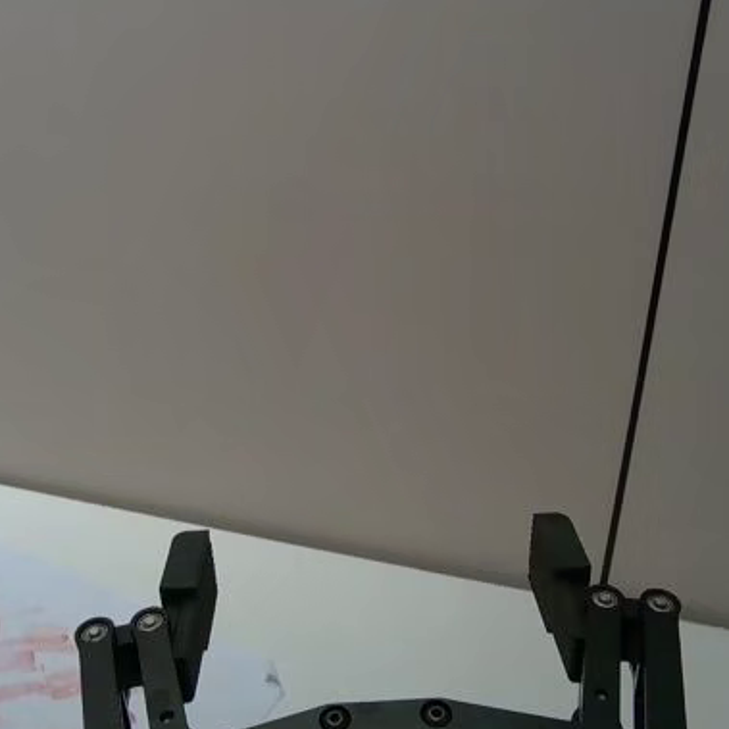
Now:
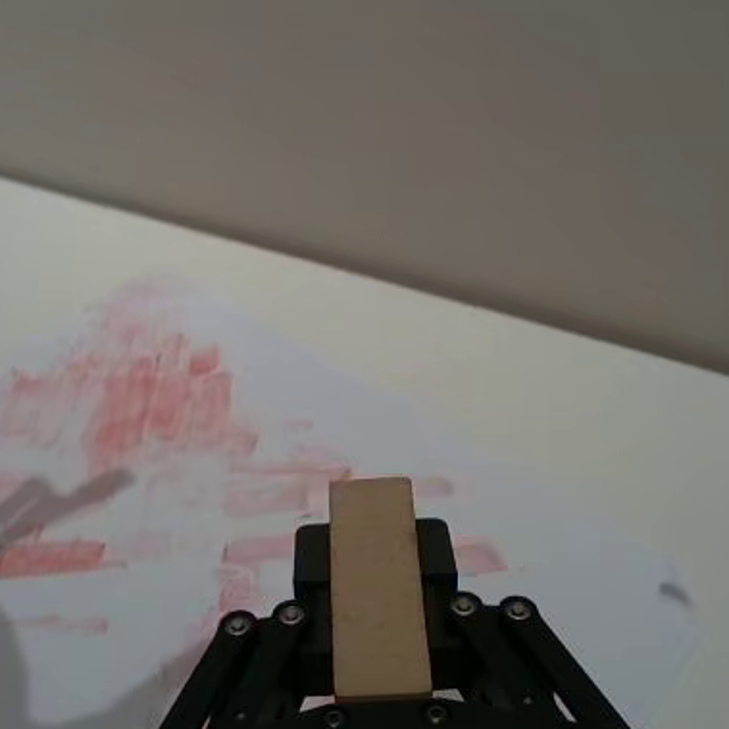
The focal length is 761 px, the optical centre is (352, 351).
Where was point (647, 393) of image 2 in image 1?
[271, 567]
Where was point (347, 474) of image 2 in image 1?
[64, 638]
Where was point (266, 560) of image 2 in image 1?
[0, 701]
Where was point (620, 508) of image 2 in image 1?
[243, 637]
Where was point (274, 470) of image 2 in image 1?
[10, 642]
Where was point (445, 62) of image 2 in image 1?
[133, 367]
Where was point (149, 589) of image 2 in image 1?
out of view
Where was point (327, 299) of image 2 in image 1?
[61, 525]
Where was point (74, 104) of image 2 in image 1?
out of view
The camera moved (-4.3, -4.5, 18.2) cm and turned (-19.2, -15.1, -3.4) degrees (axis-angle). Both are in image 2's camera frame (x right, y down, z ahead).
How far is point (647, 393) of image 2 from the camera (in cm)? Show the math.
Same point in image 1: (271, 567)
Lens distortion: small
With the camera's turn undone = (271, 567) rotated by (19.2, 15.1, 3.4) degrees = (469, 307)
Parallax in x = 469 - 647 = -178 px
Pixels from centre = 469 - 352 = 117 px
Depth = (focal length × move right - pixels from centre × move ahead) / parallax = (761 × (-4.3) - 117 × 18.2) / (-178) = (-3272.3 - 2129.4) / (-178) = -5401.7 / (-178) = 30.3 cm
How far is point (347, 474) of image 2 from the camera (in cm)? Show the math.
Same point in image 1: (64, 638)
Lens distortion: small
With the camera's turn undone = (64, 638) rotated by (19.2, 15.1, 3.4) degrees = (281, 351)
Parallax in y = 351 - 474 = -123 px
Pixels from centre = 351 - 351 = 0 px
Depth = (focal length × move down - pixels from centre × move ahead) / parallax = (761 × (-4.5) - 0 × 18.2) / (-123) = (-3424.5 - 0) / (-123) = -3424.5 / (-123) = 27.8 cm
